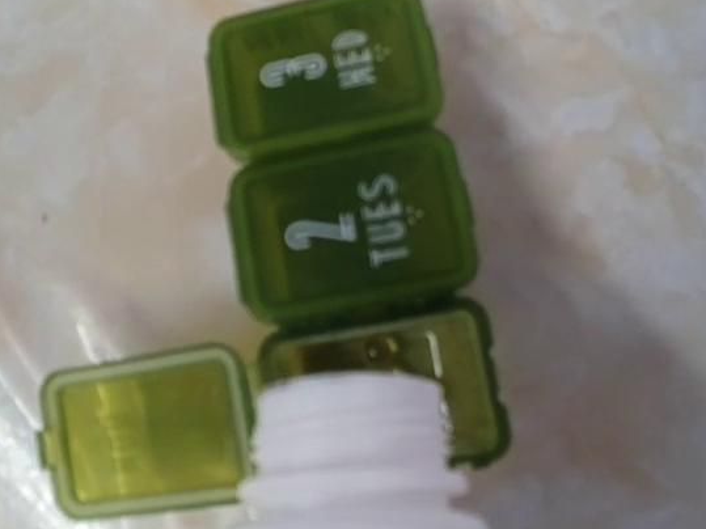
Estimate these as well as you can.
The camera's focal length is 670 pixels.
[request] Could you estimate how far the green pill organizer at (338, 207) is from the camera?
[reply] 4.4 inches
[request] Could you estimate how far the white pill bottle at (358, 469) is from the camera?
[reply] 2.9 inches
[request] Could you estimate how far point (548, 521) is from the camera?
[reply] 4.9 inches
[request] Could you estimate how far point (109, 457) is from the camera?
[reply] 4.6 inches
